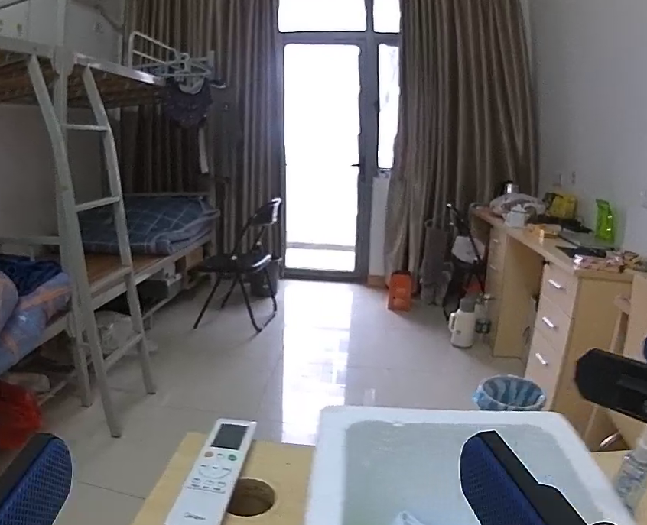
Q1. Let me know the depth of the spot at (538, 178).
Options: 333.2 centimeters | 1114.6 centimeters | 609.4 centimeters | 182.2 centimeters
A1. 333.2 centimeters

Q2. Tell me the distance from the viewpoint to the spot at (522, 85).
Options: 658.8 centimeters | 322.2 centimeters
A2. 322.2 centimeters

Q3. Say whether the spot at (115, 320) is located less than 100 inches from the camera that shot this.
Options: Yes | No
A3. Yes

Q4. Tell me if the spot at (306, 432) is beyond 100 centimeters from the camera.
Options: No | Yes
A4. Yes

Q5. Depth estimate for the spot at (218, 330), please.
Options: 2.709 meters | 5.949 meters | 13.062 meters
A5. 2.709 meters

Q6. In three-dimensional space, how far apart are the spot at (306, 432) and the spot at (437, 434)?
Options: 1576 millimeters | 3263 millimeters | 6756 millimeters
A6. 1576 millimeters

